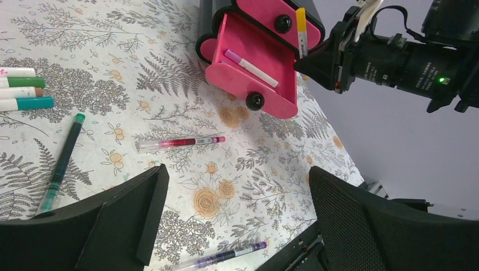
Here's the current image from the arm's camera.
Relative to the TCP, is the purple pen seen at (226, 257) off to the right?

no

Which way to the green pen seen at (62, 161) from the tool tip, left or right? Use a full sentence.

Relative to my fingers, the green pen seen at (62, 161) is on my left.

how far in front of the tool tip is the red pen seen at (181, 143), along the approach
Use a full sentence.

Projected onto the approach axis, the distance from the fingertips to the red pen seen at (181, 143) comes to 13.3 centimetres.

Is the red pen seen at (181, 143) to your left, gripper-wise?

yes

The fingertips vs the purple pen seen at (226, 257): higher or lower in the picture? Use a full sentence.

In the picture, the fingertips appear higher than the purple pen seen at (226, 257).

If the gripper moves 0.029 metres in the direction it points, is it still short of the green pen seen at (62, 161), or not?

yes

